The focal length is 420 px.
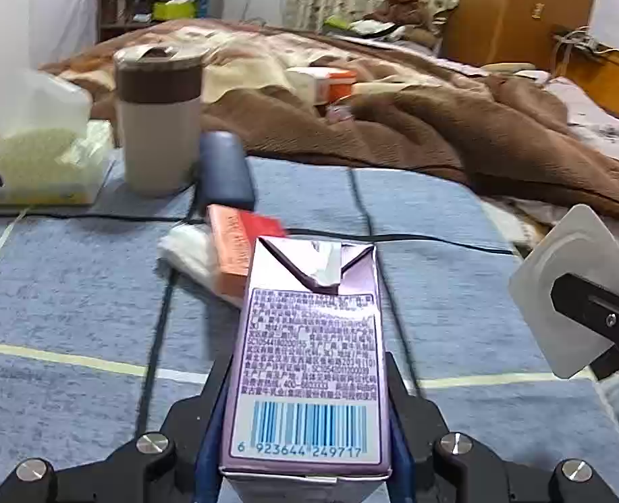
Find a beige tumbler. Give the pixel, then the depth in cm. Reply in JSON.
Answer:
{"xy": [160, 124], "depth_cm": 33.8}

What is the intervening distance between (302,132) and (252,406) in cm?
56.8

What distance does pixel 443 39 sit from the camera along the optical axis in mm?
2378

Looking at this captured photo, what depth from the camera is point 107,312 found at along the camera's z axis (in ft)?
0.832

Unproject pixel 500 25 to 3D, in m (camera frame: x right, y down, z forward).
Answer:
(0.952, -1.126, 1.689)

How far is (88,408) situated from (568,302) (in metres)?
0.249

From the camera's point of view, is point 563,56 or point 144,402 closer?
point 144,402

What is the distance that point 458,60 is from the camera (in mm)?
2180

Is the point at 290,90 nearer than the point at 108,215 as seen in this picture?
No

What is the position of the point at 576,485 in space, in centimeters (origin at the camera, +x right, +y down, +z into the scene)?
(5.1, 4.4, 5.7)

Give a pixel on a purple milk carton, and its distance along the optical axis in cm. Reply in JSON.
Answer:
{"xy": [308, 367], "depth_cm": 9.2}

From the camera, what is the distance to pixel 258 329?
3.89 inches

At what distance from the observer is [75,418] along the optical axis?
18.9 cm

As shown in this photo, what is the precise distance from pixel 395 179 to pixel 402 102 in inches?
13.52

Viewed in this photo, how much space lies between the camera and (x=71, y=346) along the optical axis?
0.226 metres

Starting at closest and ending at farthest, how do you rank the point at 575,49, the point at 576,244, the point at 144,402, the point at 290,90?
1. the point at 576,244
2. the point at 144,402
3. the point at 290,90
4. the point at 575,49

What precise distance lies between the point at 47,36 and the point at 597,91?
8.524 ft

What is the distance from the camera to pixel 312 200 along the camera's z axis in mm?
404

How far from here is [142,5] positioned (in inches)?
78.34
